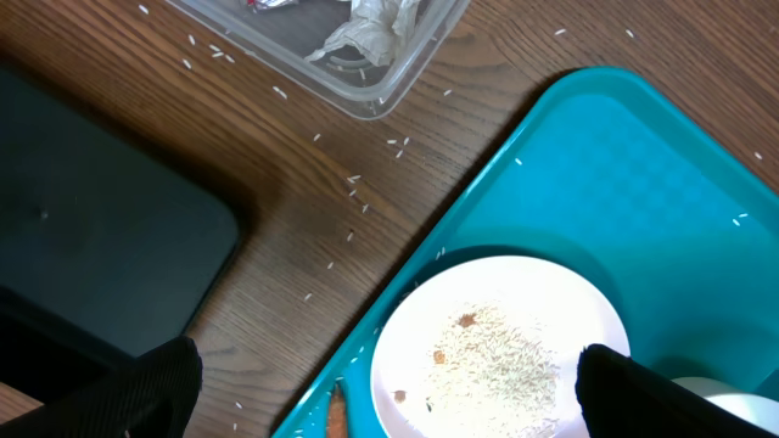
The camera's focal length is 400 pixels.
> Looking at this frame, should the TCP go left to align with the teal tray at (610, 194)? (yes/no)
No.
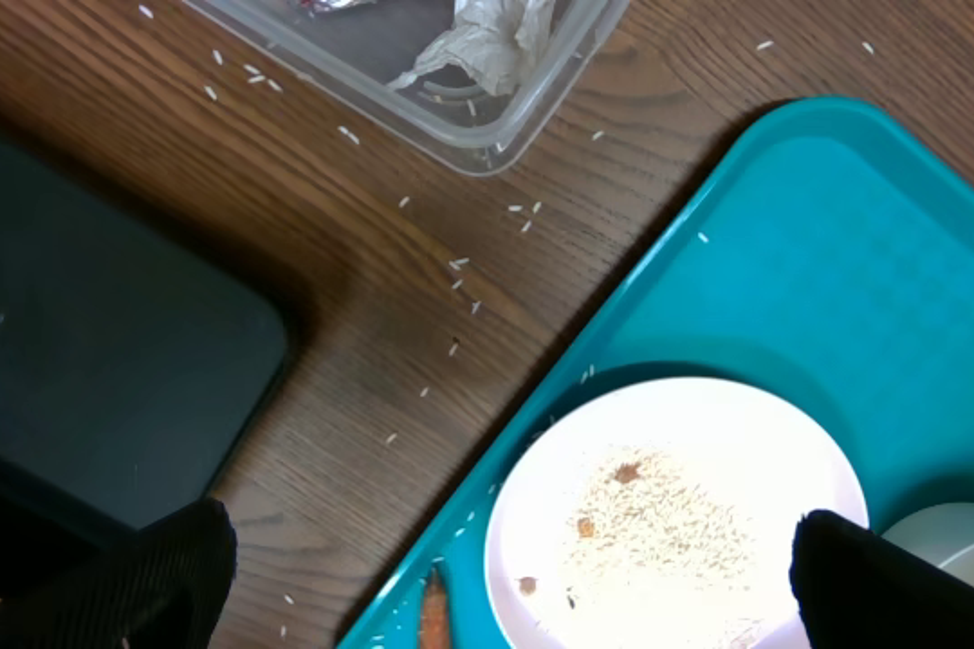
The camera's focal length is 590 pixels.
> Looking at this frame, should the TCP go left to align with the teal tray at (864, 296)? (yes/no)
No.
